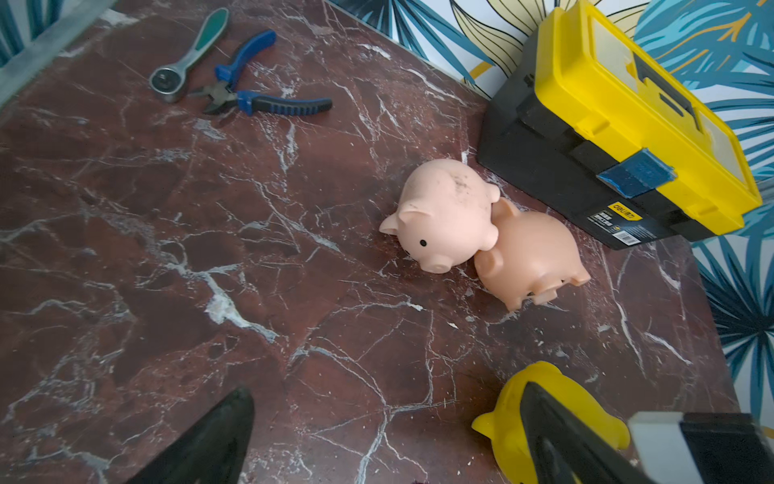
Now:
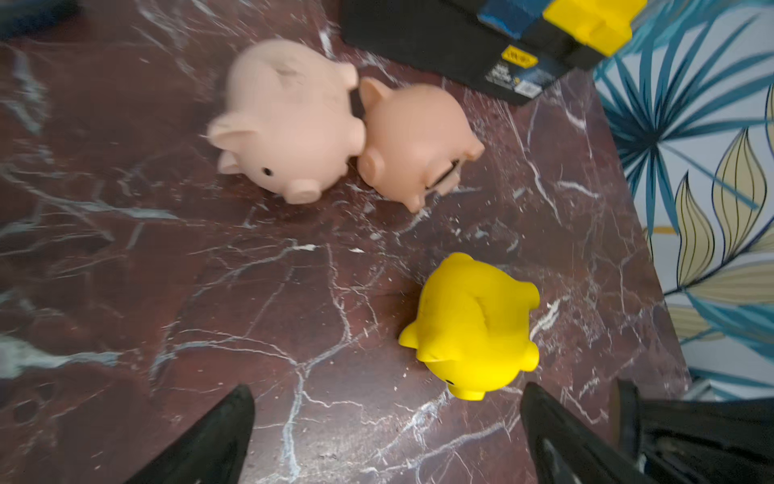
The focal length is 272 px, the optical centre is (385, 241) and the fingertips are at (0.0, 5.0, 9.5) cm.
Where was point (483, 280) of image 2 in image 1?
[574, 398]
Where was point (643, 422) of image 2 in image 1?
out of view
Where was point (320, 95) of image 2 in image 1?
[477, 204]
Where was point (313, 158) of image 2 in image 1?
[457, 244]
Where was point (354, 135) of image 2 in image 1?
[489, 237]
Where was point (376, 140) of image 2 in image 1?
[500, 243]
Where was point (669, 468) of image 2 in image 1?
out of view
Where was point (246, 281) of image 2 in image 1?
[369, 316]
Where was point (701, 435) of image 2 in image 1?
out of view
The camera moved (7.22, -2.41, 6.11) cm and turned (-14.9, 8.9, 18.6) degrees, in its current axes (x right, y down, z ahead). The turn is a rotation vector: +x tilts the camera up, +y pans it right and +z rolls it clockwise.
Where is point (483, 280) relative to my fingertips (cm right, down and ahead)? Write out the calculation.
Match in image 1: (574, 398)
Lens distortion: small
With the camera's turn undone = (574, 398) rotated by (14.9, -8.9, -18.6) degrees = (529, 257)
Disparity in x = 529 - 483 = 46 px
Pixels from centre = 529 - 385 = 144 px
Depth = (focal length × move right - pixels from centre × move ahead) / disparity = (272 × 7.22 - 144 × 6.11) / 46 = (1963.84 - 879.84) / 46 = 1084 / 46 = 23.6 cm
Right of the camera ≈ 8.5 cm
Down from the camera ≈ 3.2 cm
From the fingertips = (right, down, depth) - fingertips = (8.5, 3.2, 23.6) - (0.0, 5.0, 9.5) = (8.5, -1.8, 14.1) cm
Between the fingers? no
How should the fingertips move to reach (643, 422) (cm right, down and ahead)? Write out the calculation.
Match in image 1: out of view, so can't triangulate
Estimated depth ≈ 12.4 cm
Right of the camera ≈ 11.8 cm
Down from the camera ≈ 7.8 cm
From the fingertips = (right, down, depth) - fingertips = (11.8, 7.8, 12.4) - (0.0, 5.0, 9.5) = (11.8, 2.8, 2.9) cm
Between the fingers? no
